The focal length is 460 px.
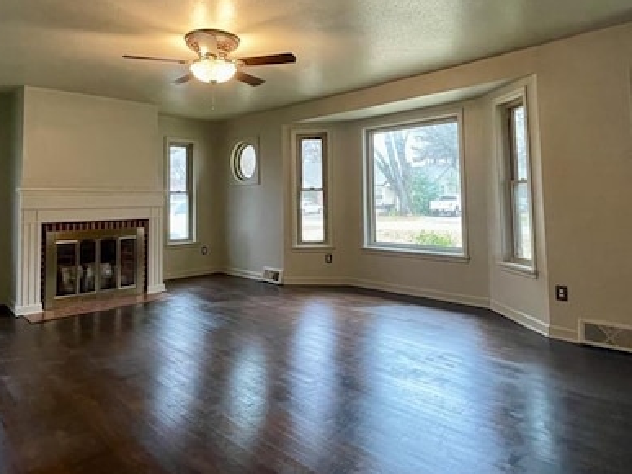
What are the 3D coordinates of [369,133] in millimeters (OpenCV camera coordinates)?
(709, -1421, 6142)

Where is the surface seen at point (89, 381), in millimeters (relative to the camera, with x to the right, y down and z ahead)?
(-1536, 948, 3197)

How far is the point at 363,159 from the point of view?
6215 mm

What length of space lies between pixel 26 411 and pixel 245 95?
4.09 metres

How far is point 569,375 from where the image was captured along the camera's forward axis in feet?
11.0

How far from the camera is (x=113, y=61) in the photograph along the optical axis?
3982 millimetres

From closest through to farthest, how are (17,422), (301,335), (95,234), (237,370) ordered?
(17,422) → (237,370) → (301,335) → (95,234)

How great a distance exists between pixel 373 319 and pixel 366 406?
1.94m

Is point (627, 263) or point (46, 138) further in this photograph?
point (46, 138)

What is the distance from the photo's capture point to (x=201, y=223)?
7.37 meters

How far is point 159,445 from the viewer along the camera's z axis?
2.42m

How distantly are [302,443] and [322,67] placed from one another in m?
3.34

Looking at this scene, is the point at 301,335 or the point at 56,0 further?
the point at 301,335

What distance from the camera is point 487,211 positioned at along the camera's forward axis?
511 cm

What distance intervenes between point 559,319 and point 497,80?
85.5 inches

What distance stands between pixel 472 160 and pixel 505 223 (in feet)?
2.61

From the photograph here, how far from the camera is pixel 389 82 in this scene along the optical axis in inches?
202

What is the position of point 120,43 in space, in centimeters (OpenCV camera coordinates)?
(-159, -157, 350)

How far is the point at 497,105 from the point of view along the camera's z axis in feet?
15.5

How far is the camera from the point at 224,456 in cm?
233

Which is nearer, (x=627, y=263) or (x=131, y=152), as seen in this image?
(x=627, y=263)

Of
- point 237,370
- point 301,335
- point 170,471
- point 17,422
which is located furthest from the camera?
point 301,335

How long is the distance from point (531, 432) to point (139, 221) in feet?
15.9
